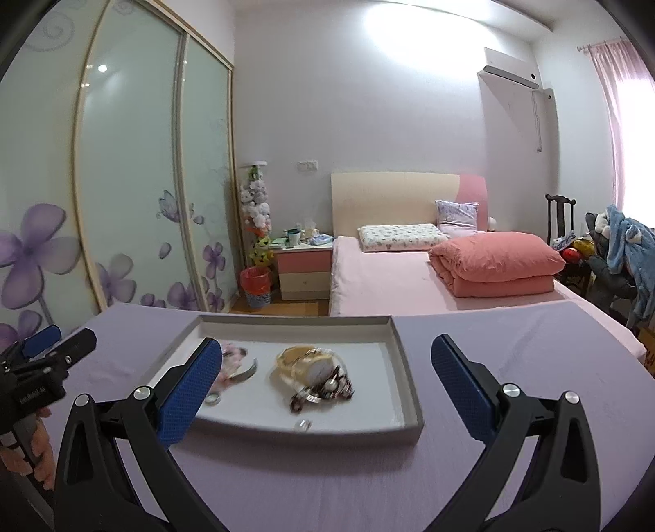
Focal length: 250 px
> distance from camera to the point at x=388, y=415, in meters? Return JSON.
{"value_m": 0.228}
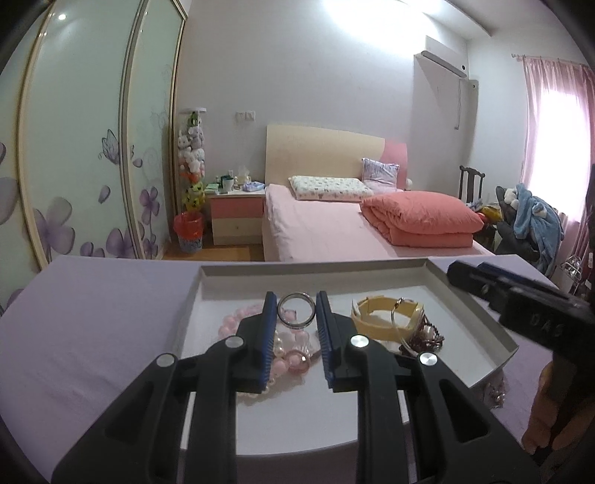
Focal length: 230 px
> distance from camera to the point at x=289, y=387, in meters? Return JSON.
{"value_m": 0.154}
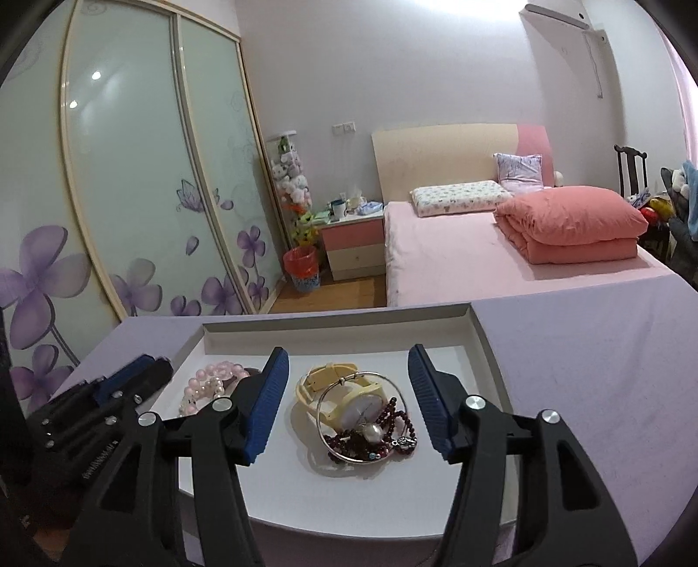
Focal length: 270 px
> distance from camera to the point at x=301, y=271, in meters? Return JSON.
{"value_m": 1.852}
